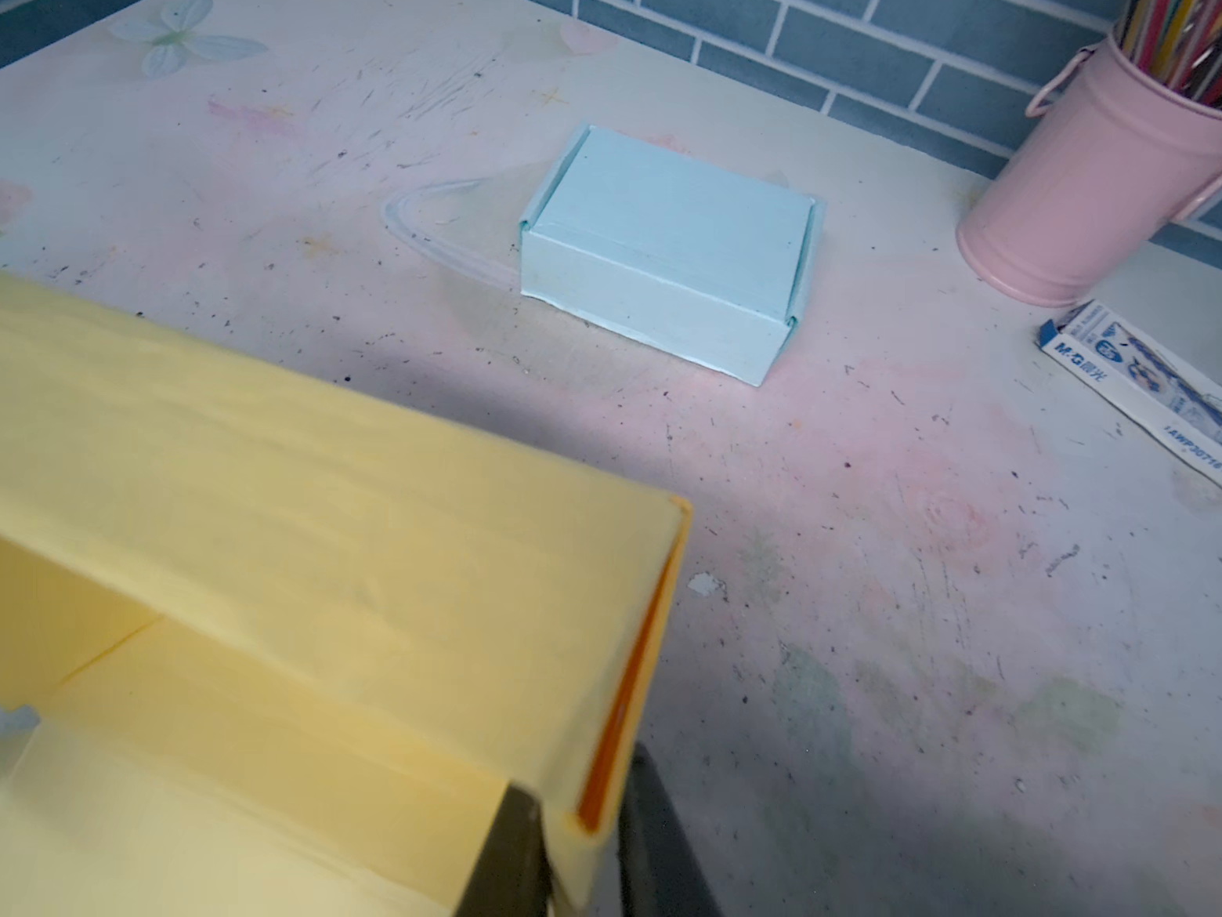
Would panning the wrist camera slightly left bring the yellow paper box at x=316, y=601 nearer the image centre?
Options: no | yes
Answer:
yes
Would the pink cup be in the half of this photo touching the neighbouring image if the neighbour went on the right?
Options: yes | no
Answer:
yes
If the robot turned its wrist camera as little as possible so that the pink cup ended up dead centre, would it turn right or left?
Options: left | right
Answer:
right
